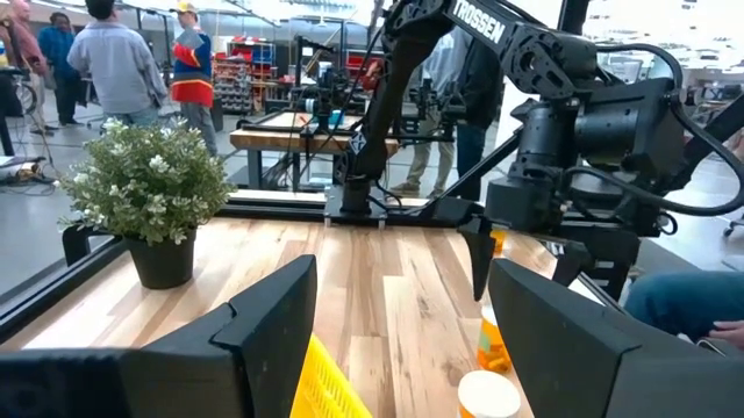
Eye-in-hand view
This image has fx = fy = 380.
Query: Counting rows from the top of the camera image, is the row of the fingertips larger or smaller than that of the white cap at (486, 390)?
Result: smaller
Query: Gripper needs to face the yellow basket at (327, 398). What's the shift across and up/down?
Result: 0.050 metres left, then 0.196 metres down
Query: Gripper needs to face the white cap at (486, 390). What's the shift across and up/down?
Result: 0.074 metres right, then 0.168 metres down
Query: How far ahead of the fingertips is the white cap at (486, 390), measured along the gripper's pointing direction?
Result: 0.123 metres
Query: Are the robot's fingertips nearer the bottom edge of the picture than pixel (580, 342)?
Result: no
